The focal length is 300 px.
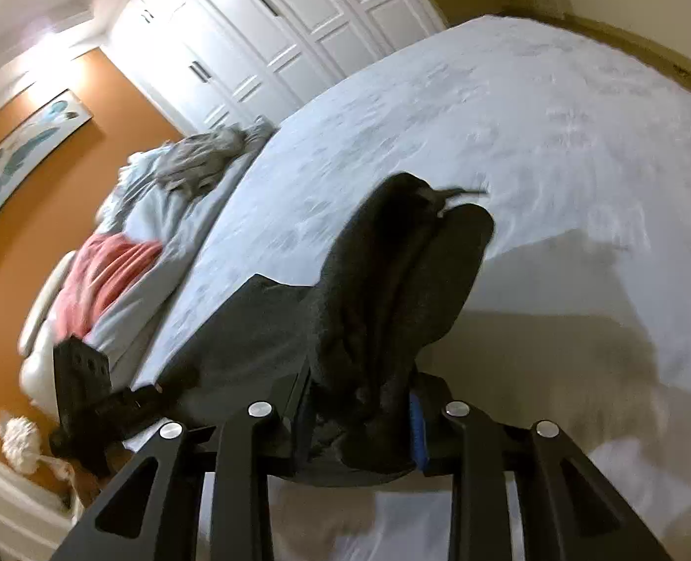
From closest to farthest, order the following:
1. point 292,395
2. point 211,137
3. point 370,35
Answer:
point 292,395 < point 211,137 < point 370,35

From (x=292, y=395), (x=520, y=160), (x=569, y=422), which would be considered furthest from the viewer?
(x=520, y=160)

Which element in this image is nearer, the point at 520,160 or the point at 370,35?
the point at 520,160

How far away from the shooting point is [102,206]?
1.370 metres

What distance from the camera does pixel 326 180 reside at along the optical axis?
59.2 cm

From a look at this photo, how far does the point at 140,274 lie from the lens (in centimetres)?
83.4

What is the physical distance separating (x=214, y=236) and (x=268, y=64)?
5.706ft

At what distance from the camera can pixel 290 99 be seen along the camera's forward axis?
6.709ft

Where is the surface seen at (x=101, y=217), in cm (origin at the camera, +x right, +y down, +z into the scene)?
(-141.5, -35.2, 130.8)

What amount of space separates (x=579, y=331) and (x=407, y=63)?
3.540 feet

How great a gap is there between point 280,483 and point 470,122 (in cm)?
54.6

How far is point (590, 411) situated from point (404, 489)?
14.2 centimetres

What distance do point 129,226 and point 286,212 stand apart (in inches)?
40.38

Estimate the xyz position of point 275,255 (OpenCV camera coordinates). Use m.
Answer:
(-0.125, -0.045, 0.530)

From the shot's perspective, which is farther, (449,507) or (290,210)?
(290,210)

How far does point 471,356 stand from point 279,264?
1.171ft

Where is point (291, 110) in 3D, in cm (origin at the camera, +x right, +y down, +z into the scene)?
(-44.2, -134.8, 212.8)

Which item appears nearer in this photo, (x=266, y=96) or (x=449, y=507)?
(x=449, y=507)

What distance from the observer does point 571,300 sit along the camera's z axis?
183mm

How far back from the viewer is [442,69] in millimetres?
640

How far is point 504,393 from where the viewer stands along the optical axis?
0.182 metres

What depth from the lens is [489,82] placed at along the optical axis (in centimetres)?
45.7

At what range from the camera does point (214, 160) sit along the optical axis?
1.270 metres
